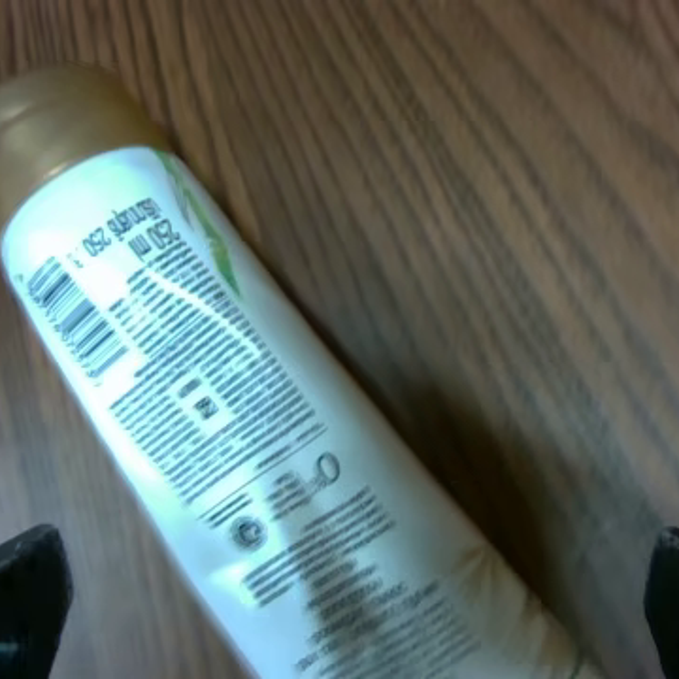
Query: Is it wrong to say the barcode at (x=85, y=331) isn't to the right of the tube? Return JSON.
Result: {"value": "no"}
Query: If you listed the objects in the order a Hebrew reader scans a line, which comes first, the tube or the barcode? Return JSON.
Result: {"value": "the tube"}
